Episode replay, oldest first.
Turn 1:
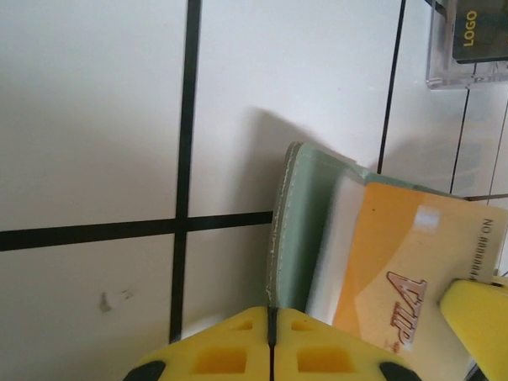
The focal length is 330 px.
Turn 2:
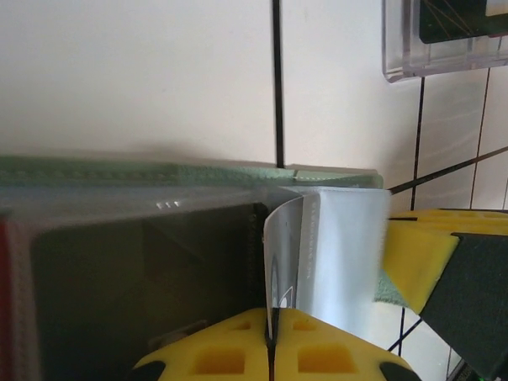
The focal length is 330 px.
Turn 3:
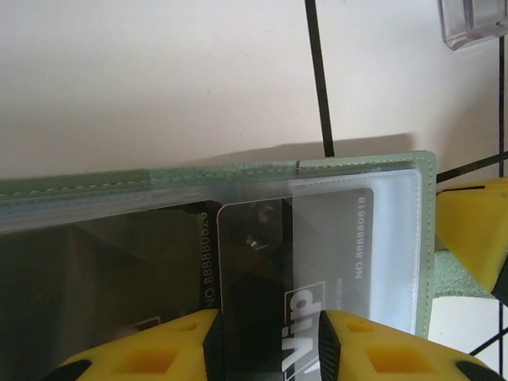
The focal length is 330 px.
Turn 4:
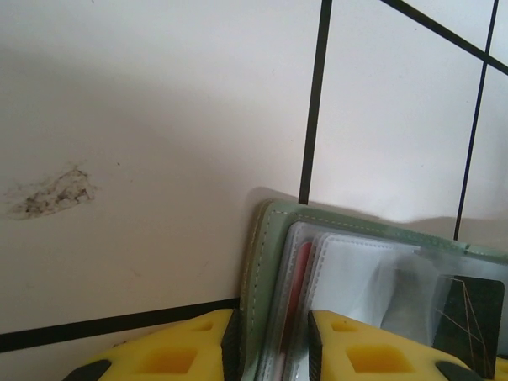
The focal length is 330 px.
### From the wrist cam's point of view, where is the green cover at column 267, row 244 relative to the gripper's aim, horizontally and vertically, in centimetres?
left: 0.1 / up: 2.0

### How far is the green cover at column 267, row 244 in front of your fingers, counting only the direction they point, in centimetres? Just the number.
1.0

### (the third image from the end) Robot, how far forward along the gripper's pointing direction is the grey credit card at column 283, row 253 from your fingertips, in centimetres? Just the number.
1.8

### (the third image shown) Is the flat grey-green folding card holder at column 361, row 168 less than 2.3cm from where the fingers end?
No

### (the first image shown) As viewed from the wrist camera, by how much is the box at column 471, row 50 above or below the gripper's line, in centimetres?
up: 6.8

